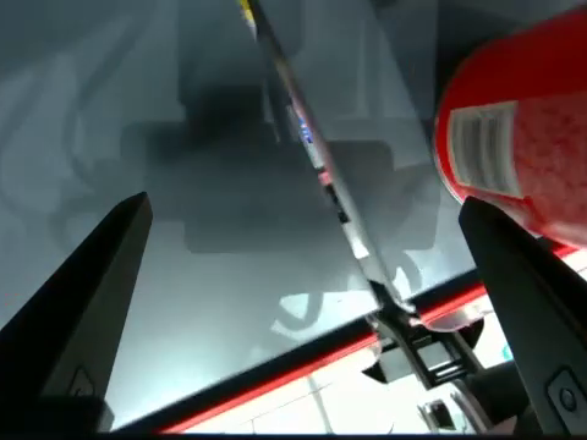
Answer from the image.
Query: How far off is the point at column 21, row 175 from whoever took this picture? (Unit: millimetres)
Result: 147 millimetres
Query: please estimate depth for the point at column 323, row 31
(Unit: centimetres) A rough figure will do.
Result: 14 centimetres
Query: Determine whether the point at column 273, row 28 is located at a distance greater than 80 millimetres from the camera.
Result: Yes
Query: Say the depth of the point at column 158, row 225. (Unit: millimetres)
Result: 154 millimetres
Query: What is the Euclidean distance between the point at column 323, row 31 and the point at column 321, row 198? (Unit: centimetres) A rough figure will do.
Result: 6 centimetres
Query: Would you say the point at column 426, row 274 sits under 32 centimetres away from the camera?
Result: Yes
